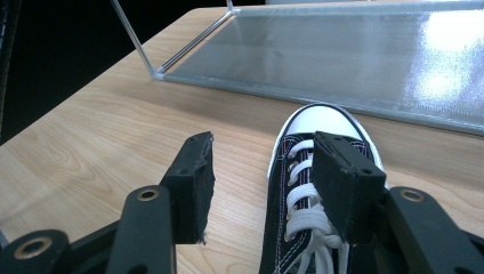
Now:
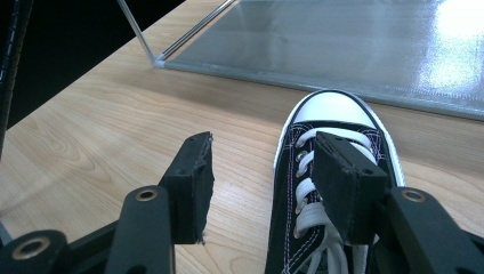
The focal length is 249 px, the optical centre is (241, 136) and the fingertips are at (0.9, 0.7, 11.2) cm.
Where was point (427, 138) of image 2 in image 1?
[410, 149]
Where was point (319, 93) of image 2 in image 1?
[309, 106]
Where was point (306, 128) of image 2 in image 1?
[297, 140]
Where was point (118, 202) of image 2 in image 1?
[118, 211]
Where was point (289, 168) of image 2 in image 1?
[281, 177]
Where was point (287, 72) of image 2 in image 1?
[281, 85]
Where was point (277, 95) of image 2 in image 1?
[272, 107]
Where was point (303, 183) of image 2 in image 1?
[293, 191]
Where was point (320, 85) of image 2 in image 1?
[312, 97]
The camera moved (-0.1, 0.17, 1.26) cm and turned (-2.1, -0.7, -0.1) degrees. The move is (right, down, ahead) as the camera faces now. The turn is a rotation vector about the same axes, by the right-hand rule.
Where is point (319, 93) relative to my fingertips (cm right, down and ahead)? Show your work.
Same point in image 1: (309, 106)
Lens distortion: small
Corrected for the turn = (309, 106) rotated by (2.1, 0.7, 0.1) degrees = (313, 97)
Shift in x = 313 - 319 = -6 px, too small to triangulate
Depth by eye ≈ 22.0 cm
Right of the camera = (x - centre x) * depth / focal length = (319 - 241) * 22.0 / 249 = 6.9 cm
Down from the camera = (y - centre y) * depth / focal length = (93 - 136) * 22.0 / 249 = -3.8 cm
From the fingertips = (right, down, depth) - fingertips = (6.9, -3.8, 22.0) - (0.9, 0.7, 11.2) = (6.0, -4.5, 10.8) cm
If I closed now, would that point be between the fingertips? no
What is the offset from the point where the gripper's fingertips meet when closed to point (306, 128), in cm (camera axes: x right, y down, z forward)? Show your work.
Same point in image 1: (297, 140)
Lens distortion: small
Corrected for the turn = (297, 140) rotated by (2.1, 0.7, 0.1) degrees = (300, 131)
Shift in x = 300 - 306 = -6 px, too small to triangulate
Depth by eye ≈ 18.9 cm
Right of the camera = (x - centre x) * depth / focal length = (306 - 241) * 18.9 / 249 = 4.9 cm
Down from the camera = (y - centre y) * depth / focal length = (128 - 136) * 18.9 / 249 = -0.6 cm
From the fingertips = (right, down, depth) - fingertips = (4.9, -0.6, 18.9) - (0.9, 0.7, 11.2) = (4.0, -1.3, 7.7) cm
If I closed now, would that point be between the fingertips? no
